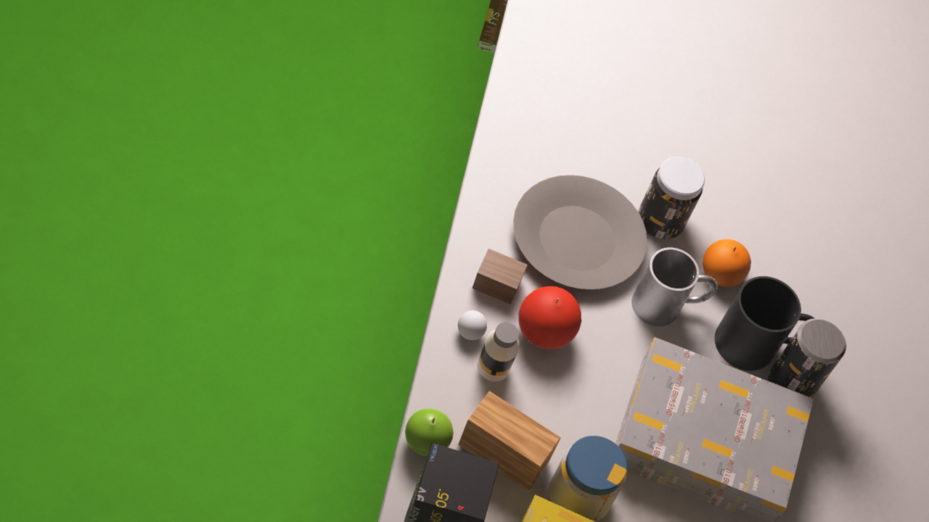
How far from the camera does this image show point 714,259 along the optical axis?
2.292 meters

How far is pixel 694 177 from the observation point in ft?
7.493

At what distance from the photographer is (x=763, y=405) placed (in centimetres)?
216.9

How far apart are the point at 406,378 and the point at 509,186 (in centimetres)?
97.2

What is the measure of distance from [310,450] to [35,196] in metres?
0.762

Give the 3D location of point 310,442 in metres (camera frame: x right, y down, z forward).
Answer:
(-0.285, 0.338, 3.146)

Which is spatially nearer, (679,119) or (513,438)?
(513,438)

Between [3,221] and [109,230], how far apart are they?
0.202 m

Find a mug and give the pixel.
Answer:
[668, 287]

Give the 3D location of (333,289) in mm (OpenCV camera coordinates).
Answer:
(-258, 56, 3335)

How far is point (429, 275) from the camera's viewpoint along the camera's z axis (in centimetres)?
339.4

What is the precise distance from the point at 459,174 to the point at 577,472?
1586 millimetres

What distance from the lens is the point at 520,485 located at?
2108 mm

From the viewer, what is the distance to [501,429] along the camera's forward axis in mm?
2069

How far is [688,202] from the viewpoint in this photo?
7.487ft

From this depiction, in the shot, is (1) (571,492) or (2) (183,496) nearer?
(1) (571,492)

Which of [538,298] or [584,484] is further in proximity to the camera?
[538,298]

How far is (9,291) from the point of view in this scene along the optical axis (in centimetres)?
320.4
